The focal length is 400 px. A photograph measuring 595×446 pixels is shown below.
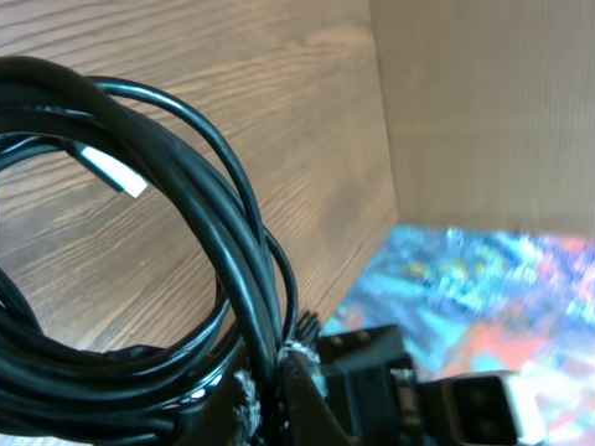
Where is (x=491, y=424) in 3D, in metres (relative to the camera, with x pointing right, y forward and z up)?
(0.121, 0.258, -0.126)

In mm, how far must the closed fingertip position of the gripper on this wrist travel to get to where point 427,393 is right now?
237

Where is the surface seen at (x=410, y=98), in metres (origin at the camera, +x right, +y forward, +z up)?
(0.220, 0.797, 0.242)

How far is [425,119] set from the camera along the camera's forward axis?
0.804 meters

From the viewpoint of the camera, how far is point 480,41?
0.696 m

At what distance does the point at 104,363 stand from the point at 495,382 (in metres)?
0.243

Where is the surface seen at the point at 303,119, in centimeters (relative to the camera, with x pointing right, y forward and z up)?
(0.7, 57.9, 14.8)

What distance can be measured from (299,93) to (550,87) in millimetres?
429

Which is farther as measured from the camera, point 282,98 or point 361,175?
point 361,175

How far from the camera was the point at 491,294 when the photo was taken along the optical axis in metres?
0.920

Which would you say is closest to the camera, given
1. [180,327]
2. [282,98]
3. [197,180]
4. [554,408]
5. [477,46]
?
[197,180]

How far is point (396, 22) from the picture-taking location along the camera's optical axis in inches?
29.33

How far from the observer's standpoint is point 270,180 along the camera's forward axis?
0.521m

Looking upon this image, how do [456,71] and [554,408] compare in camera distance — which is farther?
[554,408]

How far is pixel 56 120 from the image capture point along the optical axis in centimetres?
8.2

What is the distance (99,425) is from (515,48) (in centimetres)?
78.2

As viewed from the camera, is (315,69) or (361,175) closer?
(315,69)

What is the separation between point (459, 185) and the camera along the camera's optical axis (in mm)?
833

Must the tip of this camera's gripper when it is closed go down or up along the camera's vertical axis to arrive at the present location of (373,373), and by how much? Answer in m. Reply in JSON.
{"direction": "down", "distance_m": 0.077}

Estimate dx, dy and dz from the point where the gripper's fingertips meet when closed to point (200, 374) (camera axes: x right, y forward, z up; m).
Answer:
(-0.021, 0.018, -0.009)

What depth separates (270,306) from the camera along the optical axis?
0.293ft

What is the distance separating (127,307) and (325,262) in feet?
1.186

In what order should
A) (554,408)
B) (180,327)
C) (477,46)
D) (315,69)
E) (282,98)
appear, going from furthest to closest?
(554,408), (477,46), (315,69), (282,98), (180,327)

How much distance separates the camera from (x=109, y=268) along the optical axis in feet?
1.105

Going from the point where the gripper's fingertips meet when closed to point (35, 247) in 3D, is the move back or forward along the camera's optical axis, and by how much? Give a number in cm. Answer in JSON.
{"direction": "forward", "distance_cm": 19.0}

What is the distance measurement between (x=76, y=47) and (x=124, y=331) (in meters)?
0.240
